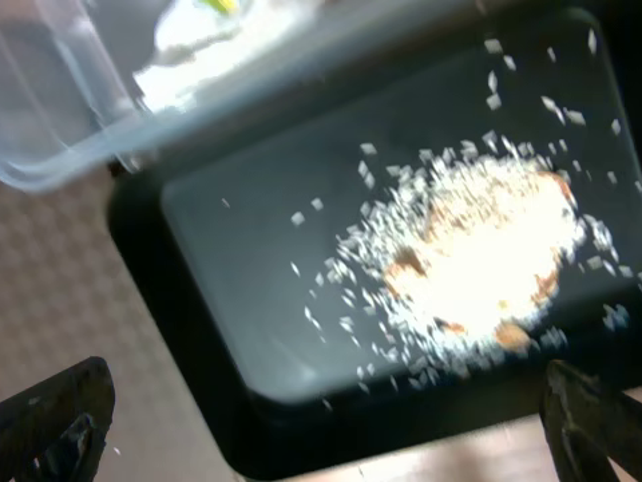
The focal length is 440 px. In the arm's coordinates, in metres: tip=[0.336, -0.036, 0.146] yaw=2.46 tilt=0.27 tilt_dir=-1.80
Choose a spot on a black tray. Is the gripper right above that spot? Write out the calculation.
Black tray: pixel (210, 252)
Where the gripper would land: (355, 249)
Error right in the picture ≈ -0.085 m
Error up in the picture ≈ -0.005 m
Picture right, in the arm's axes = (cos(yaw), sin(yaw)) = (cos(2.46), sin(2.46)) = (-0.777, 0.630)
Picture up, in the arm's axes = (-sin(yaw), cos(yaw)) = (-0.630, -0.777)
Move = error right × picture right + error up × picture up = -0.085 × (-0.777, 0.630) + (-0.005) × (-0.630, -0.777) = (0.069, -0.050) m
New position = tip + move = (0.336, -0.036) + (0.069, -0.050) = (0.405, -0.086) m
Distance to move = √(0.069² + (-0.050)²) = 0.085 m
Lined up (within 0.02 m)? 0.085 ≥ 0.02, so no
